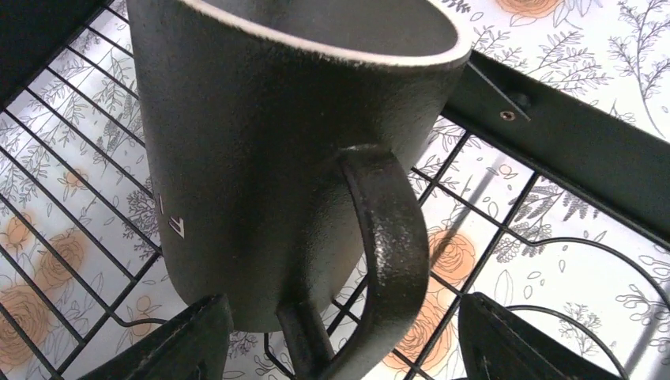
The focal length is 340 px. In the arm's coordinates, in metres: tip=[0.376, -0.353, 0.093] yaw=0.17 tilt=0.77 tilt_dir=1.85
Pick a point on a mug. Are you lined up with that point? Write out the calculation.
Mug: pixel (294, 89)
Where the gripper would land if lowered straight down: (360, 309)
Error right in the image ~ -0.003 m
Error up in the image ~ 0.037 m
Image right, in the arm's axes = (cos(yaw), sin(yaw)) = (cos(0.17), sin(0.17)) = (0.986, 0.169)
Image up, in the arm's axes = (-sin(yaw), cos(yaw)) = (-0.169, 0.986)
Move = error right * image right + error up * image up = -0.003 * (0.986, 0.169) + 0.037 * (-0.169, 0.986) = (-0.009, 0.036) m
Target = tip + move = (0.376, -0.353) + (-0.009, 0.036) = (0.367, -0.317) m
Distance to move = sqrt((-0.009)**2 + 0.036**2) = 0.037 m
Lined up (within 0.02 m)? 0.037 >= 0.02, so no
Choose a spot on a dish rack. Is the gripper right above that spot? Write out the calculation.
Dish rack: pixel (570, 165)
Where the gripper would land if lowered straight down: (360, 309)
Error right in the image ~ 0.090 m
Error up in the image ~ 0.055 m
Image right, in the arm's axes = (cos(yaw), sin(yaw)) = (cos(0.17), sin(0.17)) = (0.986, 0.169)
Image up, in the arm's axes = (-sin(yaw), cos(yaw)) = (-0.169, 0.986)
Move = error right * image right + error up * image up = 0.090 * (0.986, 0.169) + 0.055 * (-0.169, 0.986) = (0.079, 0.069) m
Target = tip + move = (0.376, -0.353) + (0.079, 0.069) = (0.455, -0.284) m
Distance to move = sqrt(0.079**2 + 0.069**2) = 0.105 m
Lined up (within 0.02 m)? 0.105 >= 0.02, so no
